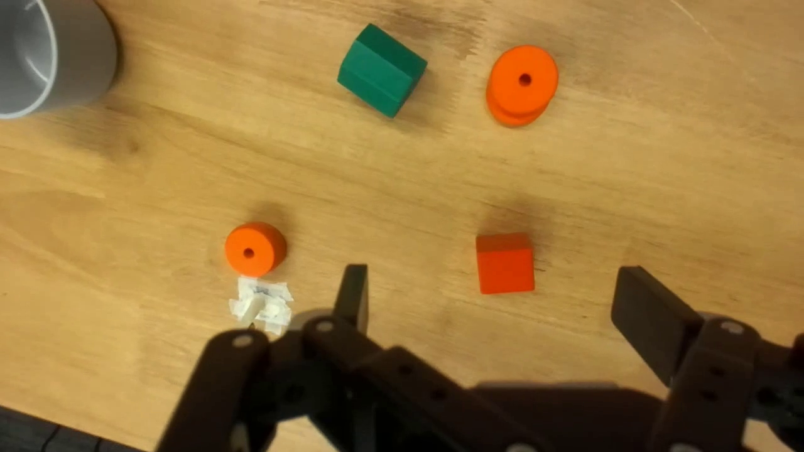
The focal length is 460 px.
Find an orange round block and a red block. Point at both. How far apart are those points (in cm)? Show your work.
Orange round block: at (523, 79), depth ≈ 26.2 cm
Red block: at (506, 248), depth ≈ 27.6 cm
Gap in the image plane ≈ 9.7 cm
Depth gap = 27.6 − 26.2 = 1.4 cm
Straight-line distance = √(gap in the image plane² + depth gap²) = √(9.7² + 1.4²) = 9.8 cm
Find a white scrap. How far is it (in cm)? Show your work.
Location: (260, 306)
Edges: (229, 300), (291, 310)
Apparent size = √((291 − 229)² + (310 − 300)²) = 63 px
Real size ≈ 4.8 cm
Depth = focal length × real size / apparent size = 460 × 4.8 / 63 = 35.0 cm
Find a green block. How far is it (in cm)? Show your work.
Location: (380, 73)
Edges: (349, 49), (411, 91)
Apparent size = √((411 − 349)² + (91 − 49)²) = 75 px
Real size ≈ 4.0 cm
Depth = focal length × real size / apparent size = 460 × 4.0 / 75 = 24.5 cm
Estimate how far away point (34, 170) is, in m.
0.337
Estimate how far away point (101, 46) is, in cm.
28.5
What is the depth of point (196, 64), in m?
0.299
